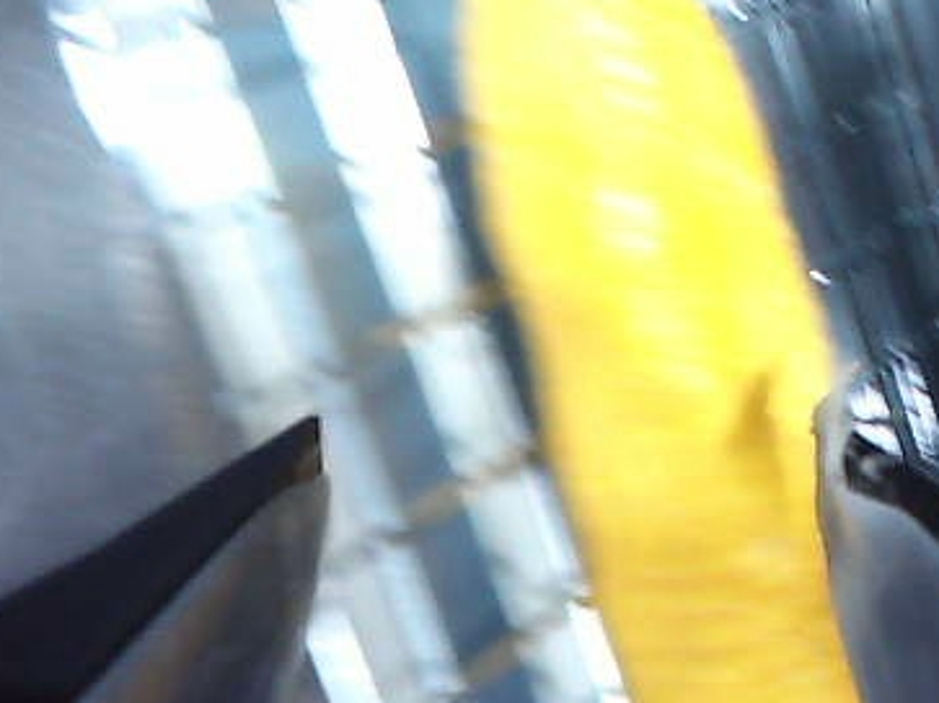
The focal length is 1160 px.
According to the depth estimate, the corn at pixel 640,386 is 16.9 cm from the camera.
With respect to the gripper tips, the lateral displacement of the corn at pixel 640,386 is 0.9 cm to the right.
